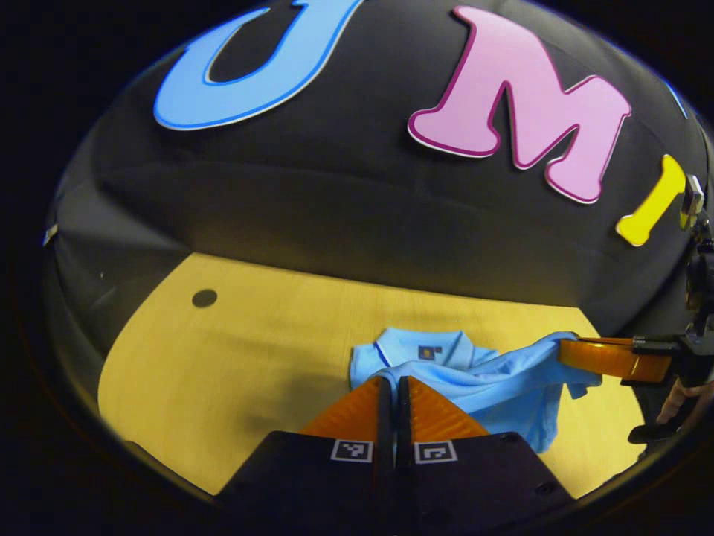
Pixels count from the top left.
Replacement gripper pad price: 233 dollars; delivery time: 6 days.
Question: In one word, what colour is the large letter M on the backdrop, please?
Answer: Pink

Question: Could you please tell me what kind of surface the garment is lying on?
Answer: A light wooden table

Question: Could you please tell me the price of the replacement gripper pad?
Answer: The replacement gripper pad costs 233 dollars.

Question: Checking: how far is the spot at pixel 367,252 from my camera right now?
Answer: 38.9 centimeters

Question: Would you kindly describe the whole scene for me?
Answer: A collared shirt lies on a table, with a gripper in the foreground and another gripper with an orange tip reaching in from the right and holding part of the fabric. Behind the table is a dark backdrop decorated with large, colourful letters.

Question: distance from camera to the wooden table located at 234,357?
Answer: 29.2 centimeters

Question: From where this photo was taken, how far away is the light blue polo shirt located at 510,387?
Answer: 12.9 centimeters

